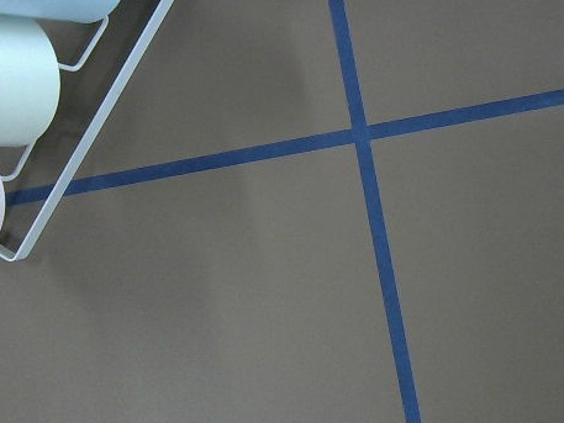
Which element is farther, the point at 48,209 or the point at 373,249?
the point at 48,209

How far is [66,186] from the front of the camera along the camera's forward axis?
403mm

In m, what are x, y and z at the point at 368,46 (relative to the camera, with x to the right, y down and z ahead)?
(0.057, -0.109, 0.371)

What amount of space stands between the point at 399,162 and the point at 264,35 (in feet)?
0.41

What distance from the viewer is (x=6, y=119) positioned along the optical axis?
0.969 ft

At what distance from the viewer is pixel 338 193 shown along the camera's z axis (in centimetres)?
37.8

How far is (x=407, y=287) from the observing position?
0.37 metres

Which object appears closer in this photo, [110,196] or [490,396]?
[490,396]

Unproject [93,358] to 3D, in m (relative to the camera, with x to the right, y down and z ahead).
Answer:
(-0.129, 0.101, 0.410)

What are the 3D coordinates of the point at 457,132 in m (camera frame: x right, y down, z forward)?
(0.114, -0.051, 0.364)

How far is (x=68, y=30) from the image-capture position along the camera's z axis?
399mm

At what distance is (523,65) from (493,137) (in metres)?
0.05

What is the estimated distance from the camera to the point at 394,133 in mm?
371

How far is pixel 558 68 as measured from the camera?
35.2cm

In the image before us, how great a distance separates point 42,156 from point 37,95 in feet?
0.39

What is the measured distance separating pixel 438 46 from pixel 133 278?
25.7cm

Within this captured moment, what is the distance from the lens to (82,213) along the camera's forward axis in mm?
406

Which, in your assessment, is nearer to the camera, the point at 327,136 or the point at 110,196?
the point at 327,136

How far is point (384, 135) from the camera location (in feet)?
1.22

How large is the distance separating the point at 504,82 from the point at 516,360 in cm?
18.0

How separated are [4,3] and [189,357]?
242 millimetres
